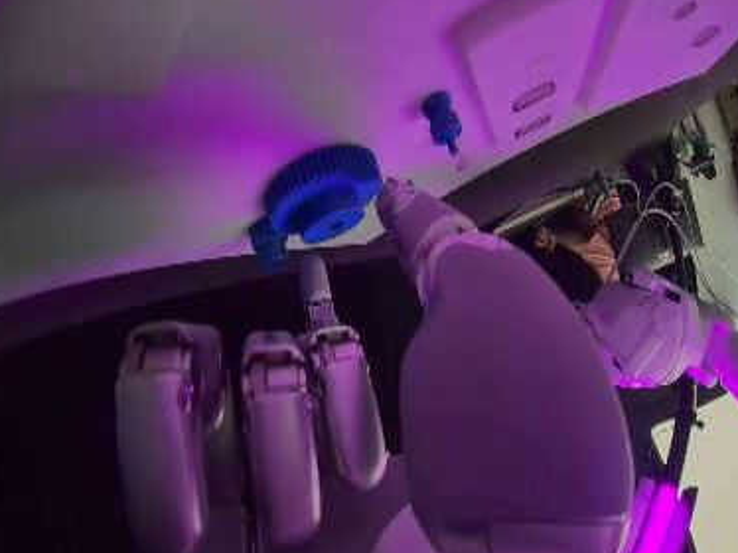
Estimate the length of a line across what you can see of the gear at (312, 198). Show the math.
Actual size ≈ 5.6 cm
Edge pixels: (268, 221), (378, 166)
Size in pixels = sqrt((378 - 268)^2 + (221 - 166)^2) = 123 px
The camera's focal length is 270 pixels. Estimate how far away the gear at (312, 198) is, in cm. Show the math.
Depth = focal length * actual size / size in pixels = 270 * 5.6 / 123 = 12.3 cm
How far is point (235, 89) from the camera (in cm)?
5.7
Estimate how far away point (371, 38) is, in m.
0.061
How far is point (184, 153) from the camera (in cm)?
6.5
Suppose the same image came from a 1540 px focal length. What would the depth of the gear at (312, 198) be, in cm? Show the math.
Depth = focal length * actual size / size in pixels = 1540 * 5.6 / 123 = 70.1 cm
